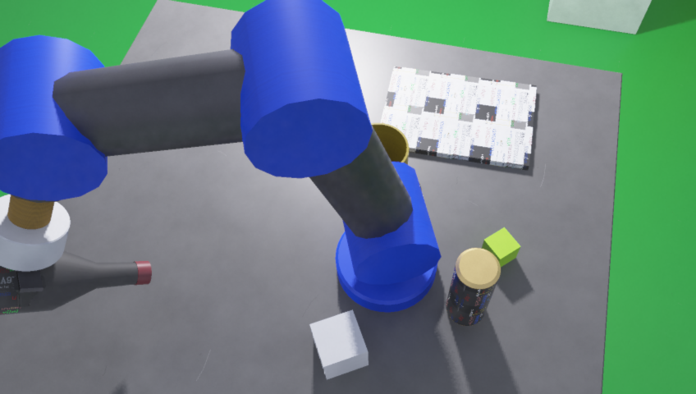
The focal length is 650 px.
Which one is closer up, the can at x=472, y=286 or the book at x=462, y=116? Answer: can
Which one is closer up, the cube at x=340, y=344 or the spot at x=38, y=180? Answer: spot at x=38, y=180
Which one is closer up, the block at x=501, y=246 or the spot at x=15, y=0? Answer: block at x=501, y=246
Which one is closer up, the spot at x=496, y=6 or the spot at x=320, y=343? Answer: spot at x=320, y=343
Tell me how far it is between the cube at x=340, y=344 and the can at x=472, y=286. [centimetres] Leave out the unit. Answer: 17.9
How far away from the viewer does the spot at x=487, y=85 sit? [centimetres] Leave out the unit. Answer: 106.2
